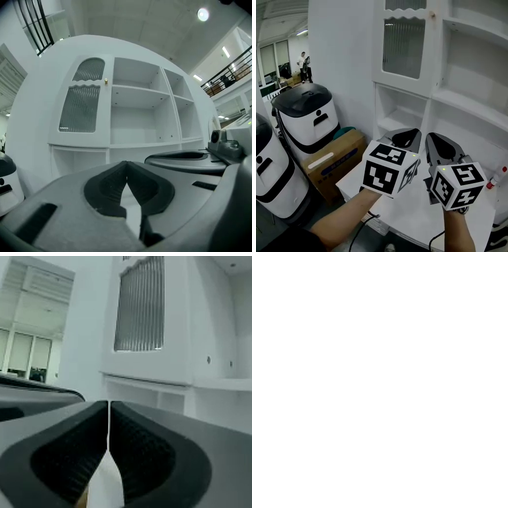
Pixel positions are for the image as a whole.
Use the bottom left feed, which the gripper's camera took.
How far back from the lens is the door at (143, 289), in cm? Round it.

39

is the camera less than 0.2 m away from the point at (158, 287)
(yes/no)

No

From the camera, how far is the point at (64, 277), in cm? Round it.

179

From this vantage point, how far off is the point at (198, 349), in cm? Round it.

31

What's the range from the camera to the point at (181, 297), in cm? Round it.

30

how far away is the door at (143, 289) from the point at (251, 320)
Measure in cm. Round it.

31

